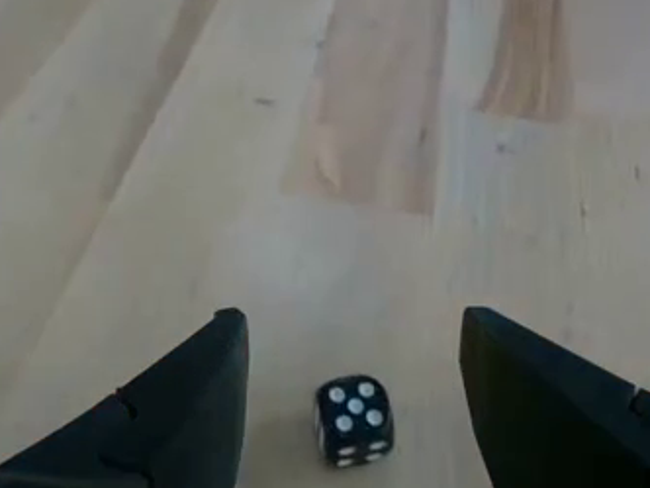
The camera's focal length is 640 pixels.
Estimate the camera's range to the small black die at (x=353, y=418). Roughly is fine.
Around 12cm.
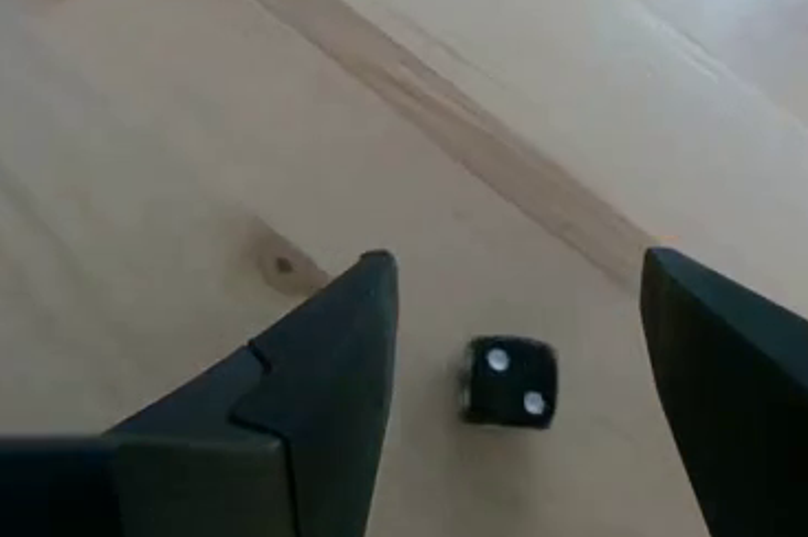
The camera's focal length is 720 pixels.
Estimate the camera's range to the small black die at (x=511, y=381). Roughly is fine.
Around 11cm.
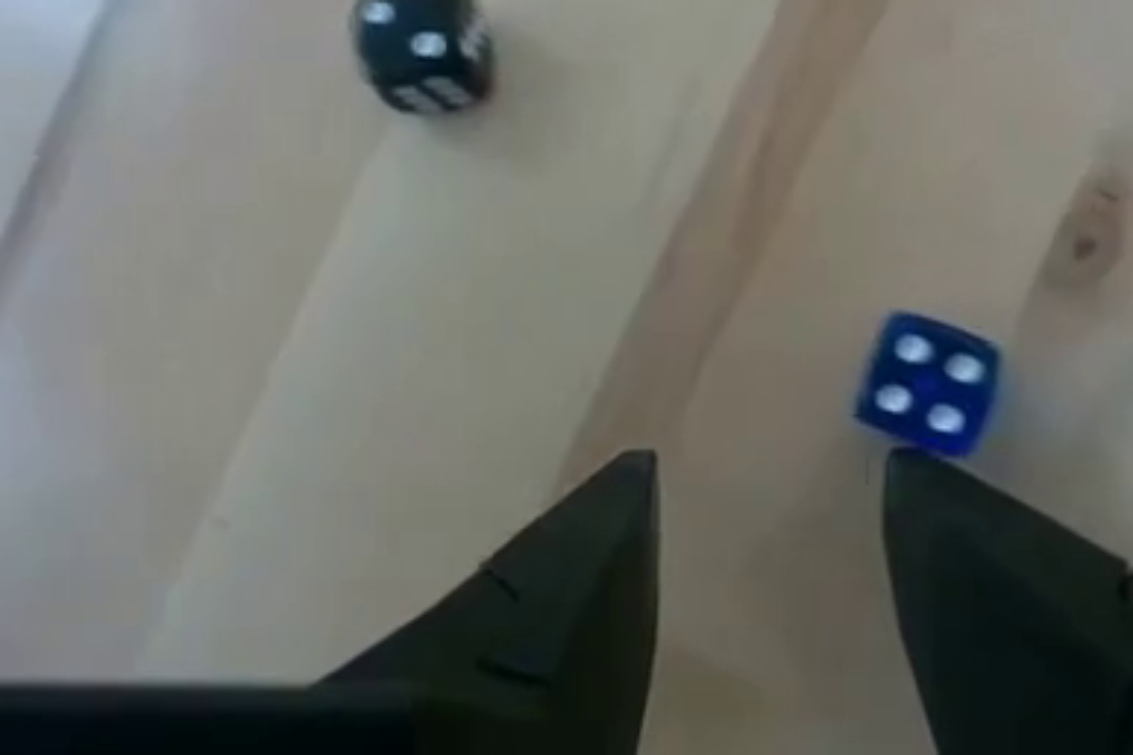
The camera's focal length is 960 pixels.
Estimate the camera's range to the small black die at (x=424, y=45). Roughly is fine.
Around 12cm.
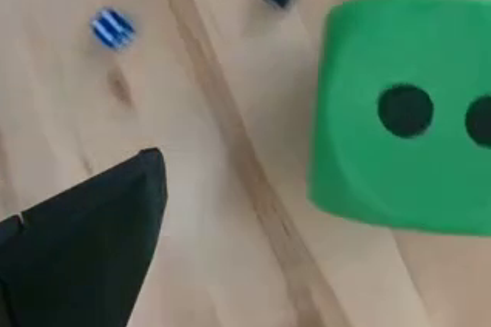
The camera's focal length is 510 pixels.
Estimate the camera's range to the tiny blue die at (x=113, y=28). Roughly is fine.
Around 23cm.
